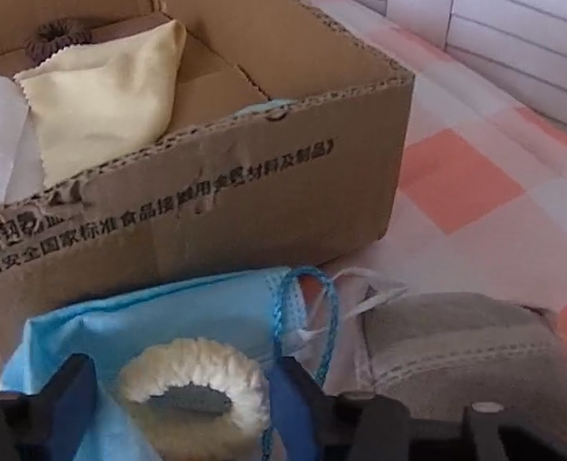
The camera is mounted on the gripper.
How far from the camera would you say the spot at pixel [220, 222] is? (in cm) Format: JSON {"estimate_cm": 17.6}
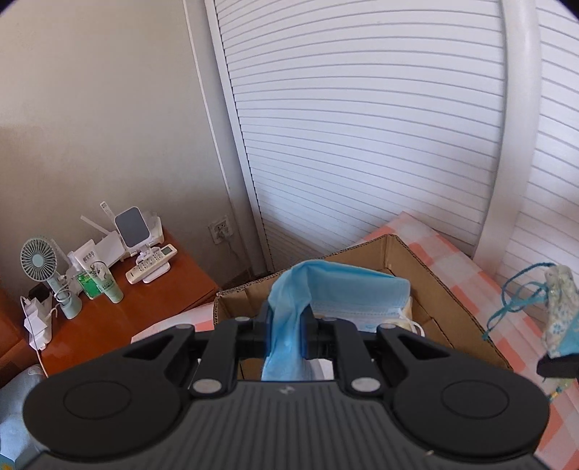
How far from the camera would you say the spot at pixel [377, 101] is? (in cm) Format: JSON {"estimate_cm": 41.5}
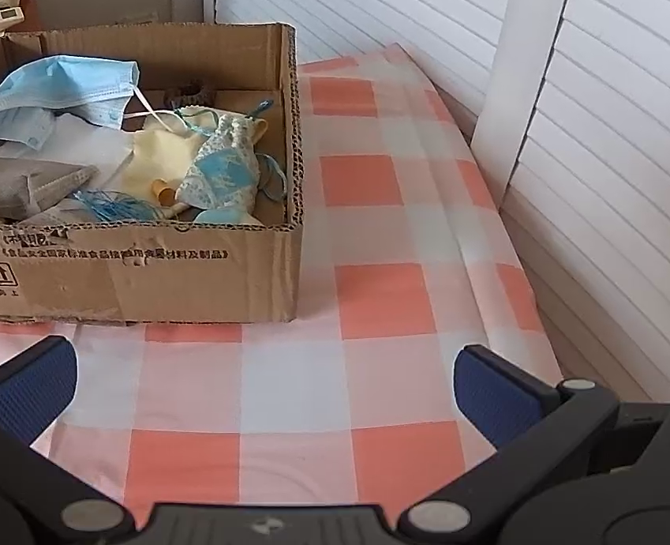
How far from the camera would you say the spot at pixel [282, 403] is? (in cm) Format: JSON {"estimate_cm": 30.1}
